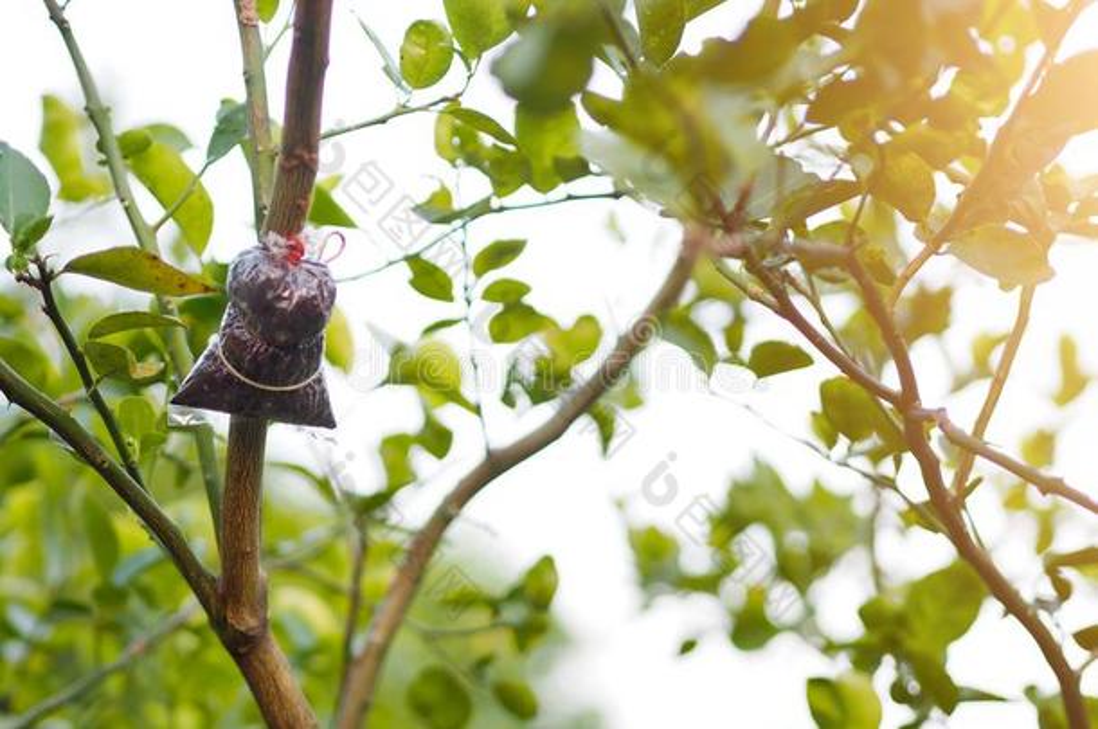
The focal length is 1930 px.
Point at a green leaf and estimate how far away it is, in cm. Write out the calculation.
Pixel: (137, 272)
Opposite edges: (69, 261), (213, 288)
Size in pixels = √((213 - 69)² + (288 - 261)²) = 147 px
Actual size ≈ 7.4 cm
Distance from the camera = focal length × actual size / size in pixels = 1930 × 7.4 / 147 = 97.2 cm
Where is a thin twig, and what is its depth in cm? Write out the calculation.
Pixel: (83, 369)
Opposite edges: (36, 261), (141, 486)
Size in pixels = √((141 - 36)² + (486 - 261)²) = 248 px
Actual size ≈ 12.3 cm
Distance from the camera = focal length × actual size / size in pixels = 1930 × 12.3 / 248 = 95.7 cm
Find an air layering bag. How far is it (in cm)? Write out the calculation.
Pixel: (269, 341)
Opposite edges: (249, 416), (294, 238)
Size in pixels = √((294 - 249)² + (416 - 238)²) = 184 px
Actual size ≈ 9.7 cm
Distance from the camera = focal length × actual size / size in pixels = 1930 × 9.7 / 184 = 101.7 cm
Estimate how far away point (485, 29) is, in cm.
107.4
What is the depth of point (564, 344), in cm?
134.4
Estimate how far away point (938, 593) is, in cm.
118.8
